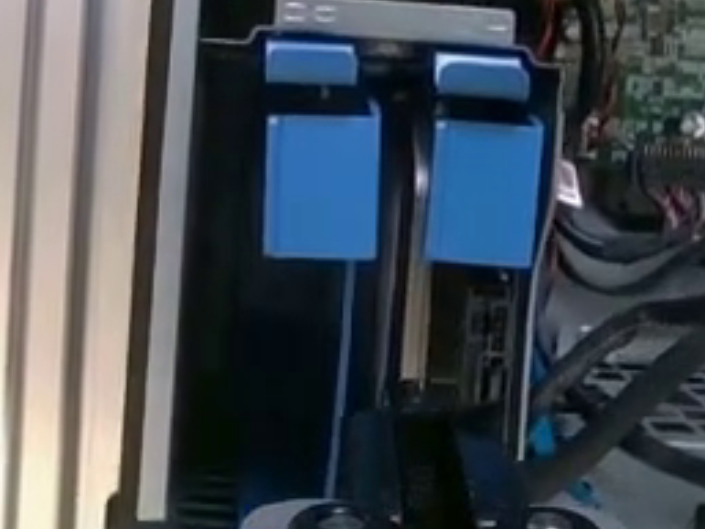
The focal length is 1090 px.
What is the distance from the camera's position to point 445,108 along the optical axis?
19.8 centimetres

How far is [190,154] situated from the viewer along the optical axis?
0.599 ft

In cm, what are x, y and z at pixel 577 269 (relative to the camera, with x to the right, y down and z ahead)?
(7.1, 0.1, 35.0)

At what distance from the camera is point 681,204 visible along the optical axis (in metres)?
0.34

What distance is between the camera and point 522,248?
201mm

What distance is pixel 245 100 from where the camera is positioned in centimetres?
20.7

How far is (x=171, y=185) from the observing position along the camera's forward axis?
0.18 metres

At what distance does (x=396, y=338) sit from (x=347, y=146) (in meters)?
0.04

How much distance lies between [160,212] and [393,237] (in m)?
0.05

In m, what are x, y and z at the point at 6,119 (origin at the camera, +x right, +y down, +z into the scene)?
(-0.108, -0.046, 0.336)

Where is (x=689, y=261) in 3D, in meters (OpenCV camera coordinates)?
(0.103, -0.001, 0.335)

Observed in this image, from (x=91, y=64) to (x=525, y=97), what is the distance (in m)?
0.19

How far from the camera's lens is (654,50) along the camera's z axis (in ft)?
1.09

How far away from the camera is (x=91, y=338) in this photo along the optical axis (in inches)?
13.68

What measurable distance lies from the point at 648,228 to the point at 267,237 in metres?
0.18

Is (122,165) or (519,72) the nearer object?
(519,72)

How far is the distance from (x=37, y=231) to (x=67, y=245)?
10 mm

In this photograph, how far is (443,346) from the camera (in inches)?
8.14

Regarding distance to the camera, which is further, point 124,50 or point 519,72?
point 124,50
